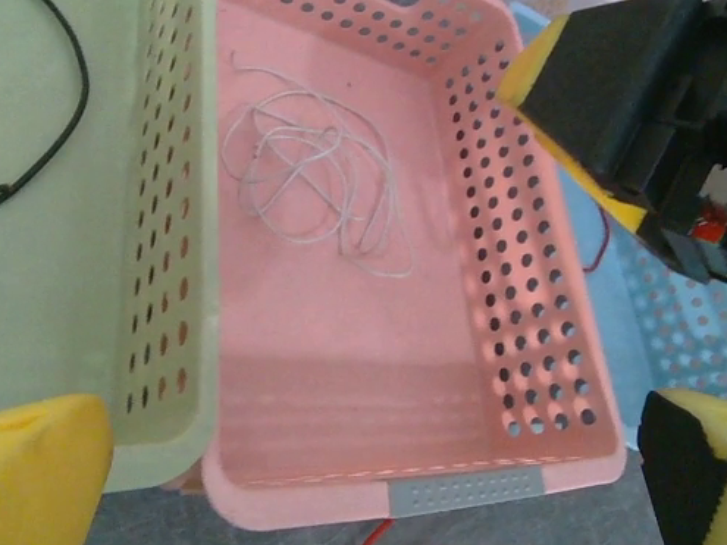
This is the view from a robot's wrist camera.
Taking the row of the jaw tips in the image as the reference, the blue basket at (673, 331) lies above it.
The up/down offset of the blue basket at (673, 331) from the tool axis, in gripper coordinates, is 21.7cm down.
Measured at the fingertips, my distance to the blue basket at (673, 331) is 44.5cm.
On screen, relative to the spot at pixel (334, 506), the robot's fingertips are higher.
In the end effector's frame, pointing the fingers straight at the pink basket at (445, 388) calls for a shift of 4.2cm right and 16.5cm down.
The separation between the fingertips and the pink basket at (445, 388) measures 25.0cm.
